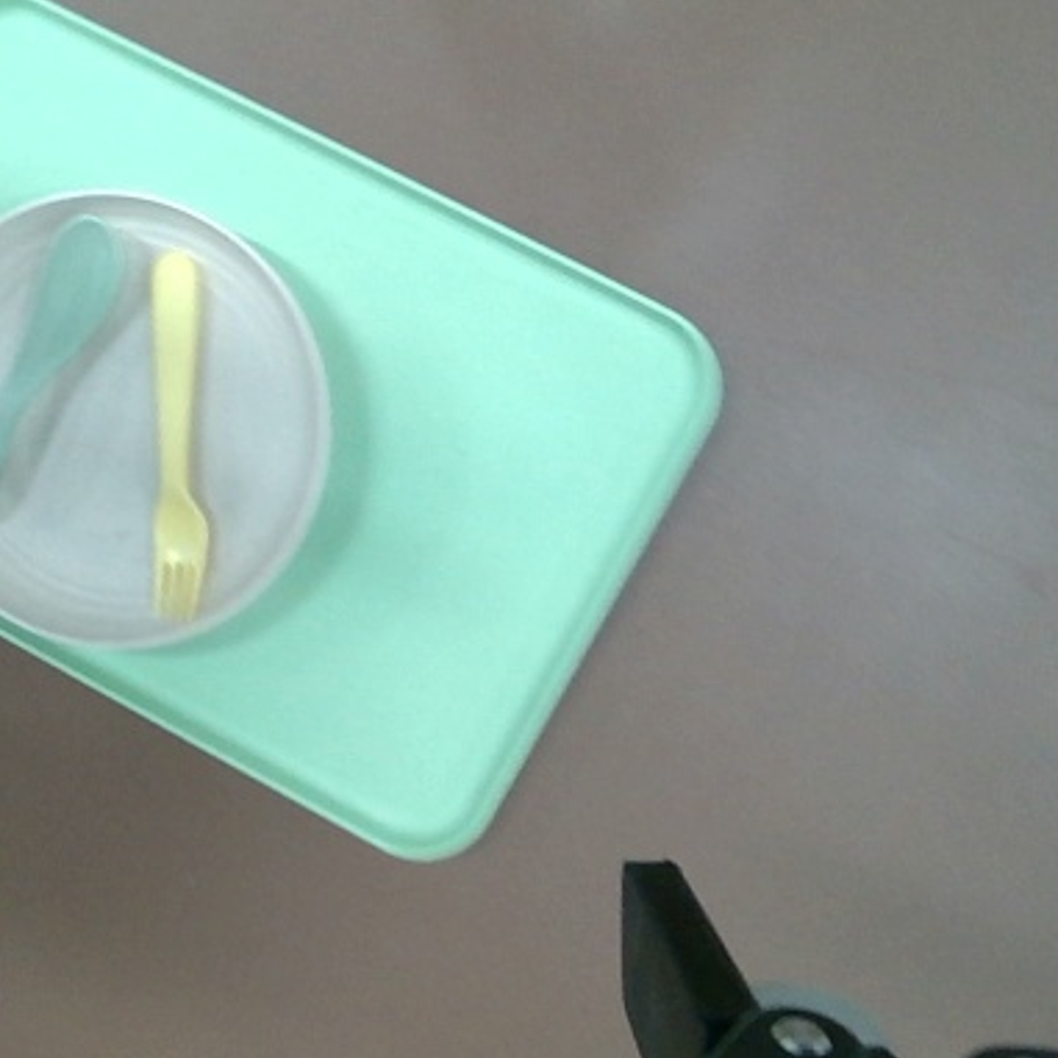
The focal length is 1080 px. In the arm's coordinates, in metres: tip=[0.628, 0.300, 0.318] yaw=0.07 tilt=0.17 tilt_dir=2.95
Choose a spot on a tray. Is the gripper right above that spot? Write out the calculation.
Tray: at (523, 412)
Going straight down, the gripper lands at: (463, 576)
Error right in the image ≈ 0.026 m
Error up in the image ≈ 0.072 m
Image right, in the arm's axes = (cos(yaw), sin(yaw)) = (cos(0.07), sin(0.07)) = (0.998, 0.070)
Image up, in the arm's axes = (-sin(yaw), cos(yaw)) = (-0.070, 0.998)
Move = error right · image right + error up · image up = 0.026 · (0.998, 0.070) + 0.072 · (-0.070, 0.998) = (0.021, 0.074) m
Goal = tip + move = (0.628, 0.300) + (0.021, 0.074) = (0.649, 0.374) m
Distance to move = √(0.021² + 0.074²) = 0.077 m
Lined up (within 0.02 m)? 0.077 ≥ 0.02, so no
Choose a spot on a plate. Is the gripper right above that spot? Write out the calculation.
Plate: at (59, 551)
Going straight down, the gripper lands at: (463, 576)
Error right in the image ≈ -0.186 m
Error up in the image ≈ 0.010 m
Image right, in the arm's axes = (cos(yaw), sin(yaw)) = (cos(0.07), sin(0.07)) = (0.998, 0.070)
Image up, in the arm's axes = (-sin(yaw), cos(yaw)) = (-0.070, 0.998)
Move = error right · image right + error up · image up = -0.186 · (0.998, 0.070) + 0.010 · (-0.070, 0.998) = (-0.186, -0.003) m
Goal = tip + move = (0.628, 0.300) + (-0.186, -0.003) = (0.442, 0.297) m
Distance to move = √((-0.186)² + (-0.003)²) = 0.186 m
Lined up (within 0.02 m)? 0.186 ≥ 0.02, so no
